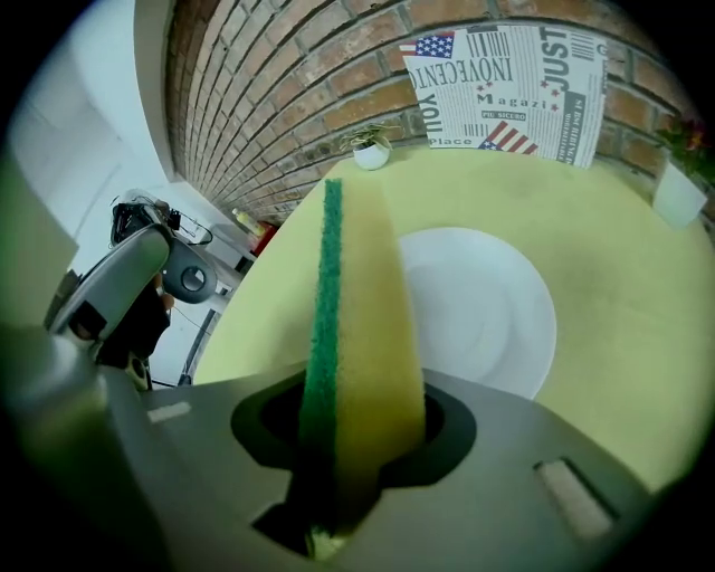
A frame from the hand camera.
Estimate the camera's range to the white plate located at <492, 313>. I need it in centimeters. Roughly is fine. Approximately 9 centimeters.
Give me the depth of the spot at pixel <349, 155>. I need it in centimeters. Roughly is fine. Approximately 37 centimeters.
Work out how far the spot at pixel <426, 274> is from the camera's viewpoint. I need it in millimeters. Approximately 133 millimeters.
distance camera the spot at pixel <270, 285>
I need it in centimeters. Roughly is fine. Approximately 23 centimeters.
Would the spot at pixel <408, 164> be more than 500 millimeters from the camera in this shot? No.
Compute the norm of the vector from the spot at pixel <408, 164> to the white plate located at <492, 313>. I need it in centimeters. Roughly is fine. Approximately 25 centimeters.
